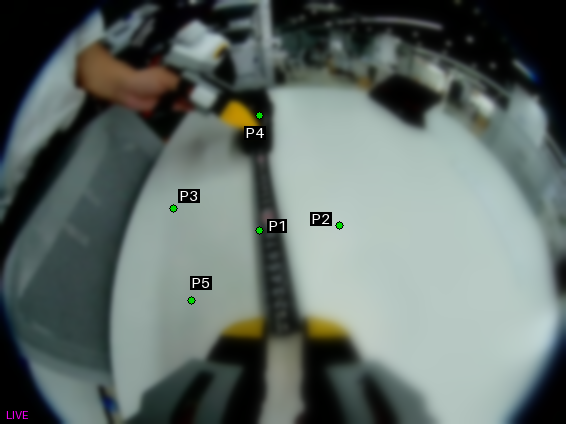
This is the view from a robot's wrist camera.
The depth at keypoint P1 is 168 mm.
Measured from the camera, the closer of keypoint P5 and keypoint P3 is keypoint P5.
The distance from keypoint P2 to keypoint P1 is 77 mm.
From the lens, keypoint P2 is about 178 mm away.
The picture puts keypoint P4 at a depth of 216 mm.
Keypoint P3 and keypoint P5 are 119 mm apart.
